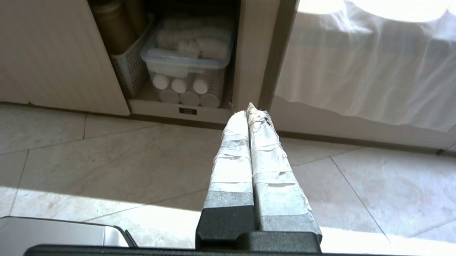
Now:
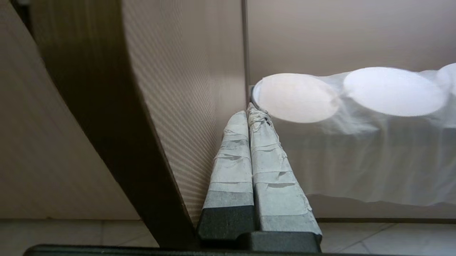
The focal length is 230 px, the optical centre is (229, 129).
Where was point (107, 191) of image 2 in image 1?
[93, 73]
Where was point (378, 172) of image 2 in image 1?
[361, 81]
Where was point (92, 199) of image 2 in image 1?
[76, 83]
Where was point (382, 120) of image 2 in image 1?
[378, 23]
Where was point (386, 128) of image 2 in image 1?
[380, 31]
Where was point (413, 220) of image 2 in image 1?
[378, 145]
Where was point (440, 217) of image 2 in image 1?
[402, 144]
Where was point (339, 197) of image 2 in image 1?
[320, 107]
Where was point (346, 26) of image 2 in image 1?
out of view
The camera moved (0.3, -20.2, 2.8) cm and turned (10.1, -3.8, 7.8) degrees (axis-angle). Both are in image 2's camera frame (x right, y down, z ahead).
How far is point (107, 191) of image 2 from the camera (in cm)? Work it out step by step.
Match in image 1: (93, 73)
Lens distortion: small
Corrected for the turn = (93, 73) rotated by (-10.1, 3.8, -7.8) degrees = (112, 132)
Parallax in y = 132 - 191 = -59 px
Pixels from centre = 132 - 129 = 3 px
Depth = (focal length × move down - pixels from centre × move ahead) / parallax = (230 × (-20.2) - 3 × 2.8) / (-59) = (-4646 - 8.4) / (-59) = -4654.4 / (-59) = 78.9 cm
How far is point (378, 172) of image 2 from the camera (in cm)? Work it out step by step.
Match in image 1: (361, 81)
Lens distortion: small
Corrected for the turn = (361, 81) rotated by (-10.1, 3.8, -7.8) degrees = (373, 102)
Parallax in y = 102 - 172 = -70 px
Pixels from centre = 102 - 129 = -27 px
Depth = (focal length × move down - pixels from centre × move ahead) / parallax = (230 × (-20.2) - (-27) × 2.8) / (-70) = (-4646 - (-75.6)) / (-70) = -4570.4 / (-70) = 65.3 cm
